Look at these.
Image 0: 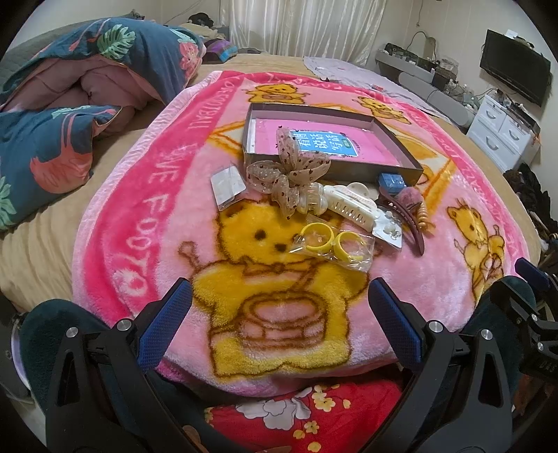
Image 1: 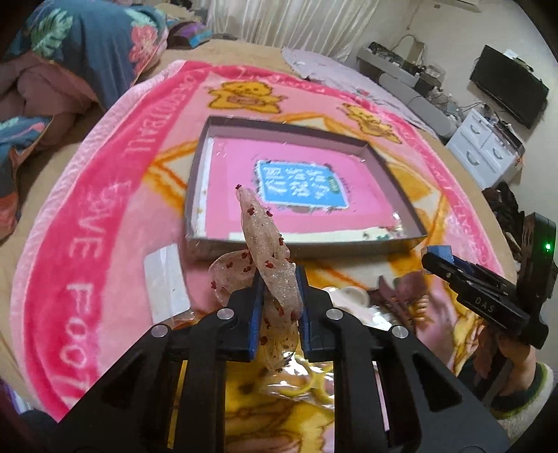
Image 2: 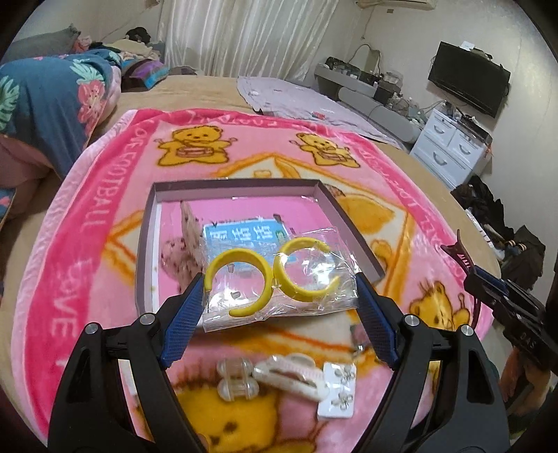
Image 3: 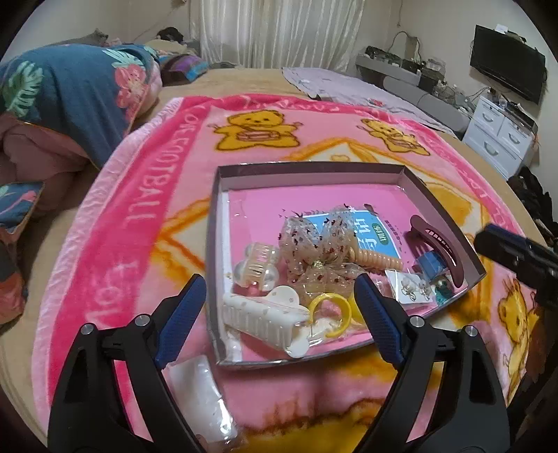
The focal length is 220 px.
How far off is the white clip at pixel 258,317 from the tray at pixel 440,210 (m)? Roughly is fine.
0.29 m.
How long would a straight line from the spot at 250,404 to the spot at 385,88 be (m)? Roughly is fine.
2.66 m.
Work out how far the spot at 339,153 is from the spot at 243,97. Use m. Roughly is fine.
0.34 m.
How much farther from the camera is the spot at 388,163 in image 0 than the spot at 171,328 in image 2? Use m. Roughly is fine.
0.30 m.
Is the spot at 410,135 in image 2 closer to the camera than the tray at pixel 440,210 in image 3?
No.
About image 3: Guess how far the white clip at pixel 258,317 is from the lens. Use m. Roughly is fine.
0.13 m.
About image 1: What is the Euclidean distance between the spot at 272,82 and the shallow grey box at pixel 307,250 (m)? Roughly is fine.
0.58 m.
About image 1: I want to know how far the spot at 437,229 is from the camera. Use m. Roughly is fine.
0.34 m.
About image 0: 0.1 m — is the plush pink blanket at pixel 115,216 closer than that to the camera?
No.
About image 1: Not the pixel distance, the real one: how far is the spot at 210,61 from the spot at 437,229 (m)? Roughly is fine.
0.95 m.
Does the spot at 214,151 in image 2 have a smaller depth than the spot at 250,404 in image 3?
No.
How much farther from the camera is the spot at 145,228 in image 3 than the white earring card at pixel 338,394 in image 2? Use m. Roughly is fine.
0.07 m.
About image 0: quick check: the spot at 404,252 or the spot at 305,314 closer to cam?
The spot at 305,314.
